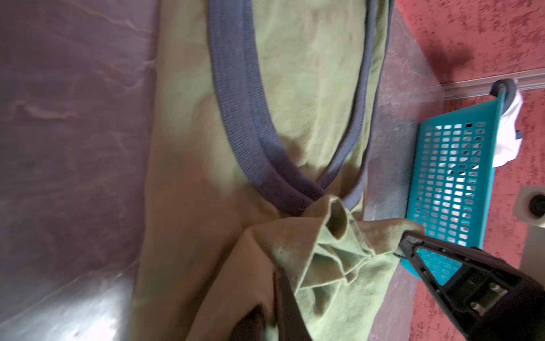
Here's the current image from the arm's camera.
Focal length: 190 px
How far does the arm still need to advance before the fingertips are even with the turquoise basket @ <453, 172>? Report lengths in inches. Number only.
=> 9.0
What side-to-side motion aligns the claw with the turquoise basket @ <453, 172>? Report lengths in inches. Number only. Positive means left.
=> -12.6
